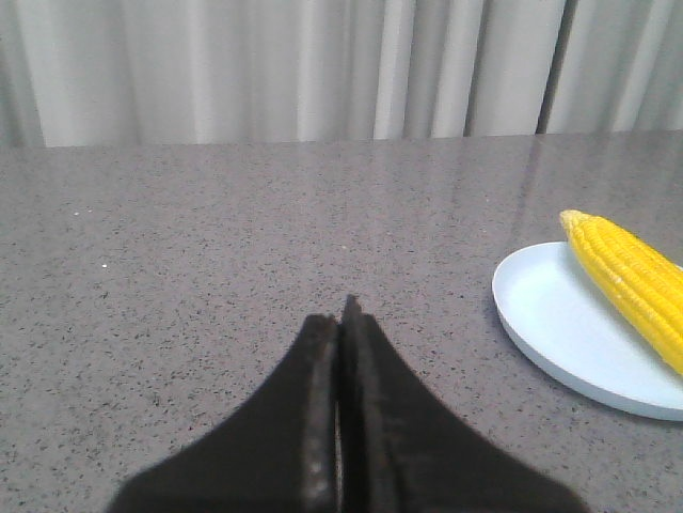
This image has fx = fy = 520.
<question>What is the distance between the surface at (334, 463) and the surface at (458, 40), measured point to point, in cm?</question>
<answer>Roughly 68.1 cm in a straight line.</answer>
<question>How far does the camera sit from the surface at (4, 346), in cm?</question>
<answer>Close to 33.9 cm.</answer>
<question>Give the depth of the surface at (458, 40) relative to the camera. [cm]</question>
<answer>About 67.4 cm from the camera.</answer>
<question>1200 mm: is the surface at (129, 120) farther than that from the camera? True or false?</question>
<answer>false</answer>
